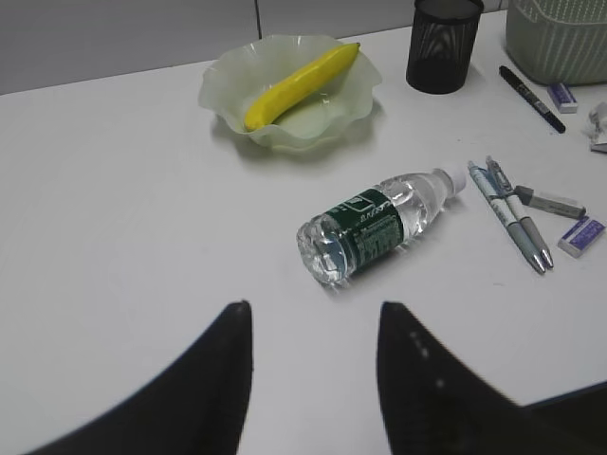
(1) With x counting up from the image's left edge, would assigning the blue-and-white eraser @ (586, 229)'s x to the bottle @ (342, 239) by mistake give an x that is too small or too large?
1: too large
2: too small
Solution: 1
(2) To slide the blue-and-white eraser to the nearest side edge of the photo, which way should it move, left or right?
1: left
2: right
Solution: 2
